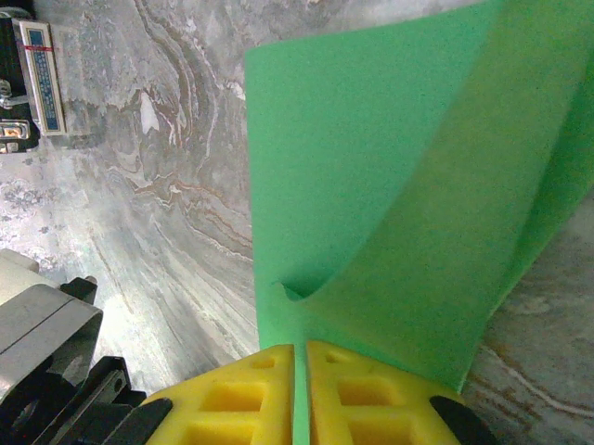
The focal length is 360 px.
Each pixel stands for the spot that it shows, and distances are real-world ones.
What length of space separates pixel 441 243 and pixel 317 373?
0.116ft

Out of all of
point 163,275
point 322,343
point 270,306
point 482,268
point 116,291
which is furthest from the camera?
point 116,291

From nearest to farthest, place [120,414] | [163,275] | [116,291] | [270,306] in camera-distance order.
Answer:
[270,306]
[120,414]
[163,275]
[116,291]

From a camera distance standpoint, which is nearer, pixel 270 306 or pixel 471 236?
pixel 471 236

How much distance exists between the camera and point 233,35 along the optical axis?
9.8 cm

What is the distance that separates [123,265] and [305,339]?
0.673 ft

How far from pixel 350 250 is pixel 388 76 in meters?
0.035

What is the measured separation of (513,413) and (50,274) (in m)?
0.734

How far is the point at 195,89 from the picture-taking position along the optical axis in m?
0.121

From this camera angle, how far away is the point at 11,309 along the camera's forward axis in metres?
0.105

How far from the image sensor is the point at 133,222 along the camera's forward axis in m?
0.214

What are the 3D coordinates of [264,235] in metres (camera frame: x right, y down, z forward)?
(-0.009, 0.004, 0.103)

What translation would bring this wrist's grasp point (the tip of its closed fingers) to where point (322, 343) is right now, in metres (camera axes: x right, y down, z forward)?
(0.005, -0.006, -0.006)

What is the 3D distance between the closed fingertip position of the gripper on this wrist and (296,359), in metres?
0.002

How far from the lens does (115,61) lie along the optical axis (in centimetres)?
18.0

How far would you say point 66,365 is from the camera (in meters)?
0.113

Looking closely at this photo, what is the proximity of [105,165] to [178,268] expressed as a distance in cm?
11.7

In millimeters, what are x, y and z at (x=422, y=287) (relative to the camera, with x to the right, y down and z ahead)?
(23, 12, 66)

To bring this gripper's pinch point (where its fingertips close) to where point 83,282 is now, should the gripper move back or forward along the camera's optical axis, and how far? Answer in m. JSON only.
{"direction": "forward", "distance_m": 0.044}

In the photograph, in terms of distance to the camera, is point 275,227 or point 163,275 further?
point 163,275

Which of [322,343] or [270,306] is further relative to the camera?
[270,306]

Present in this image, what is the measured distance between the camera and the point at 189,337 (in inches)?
7.00

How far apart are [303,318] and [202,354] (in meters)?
0.095

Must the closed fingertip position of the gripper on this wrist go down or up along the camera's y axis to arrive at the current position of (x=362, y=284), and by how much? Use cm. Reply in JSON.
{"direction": "up", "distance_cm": 2.3}

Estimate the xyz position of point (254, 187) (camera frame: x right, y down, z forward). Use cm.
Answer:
(-1.2, -1.0, 10.2)

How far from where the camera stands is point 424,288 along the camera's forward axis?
6.5 cm

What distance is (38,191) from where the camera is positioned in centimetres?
60.1
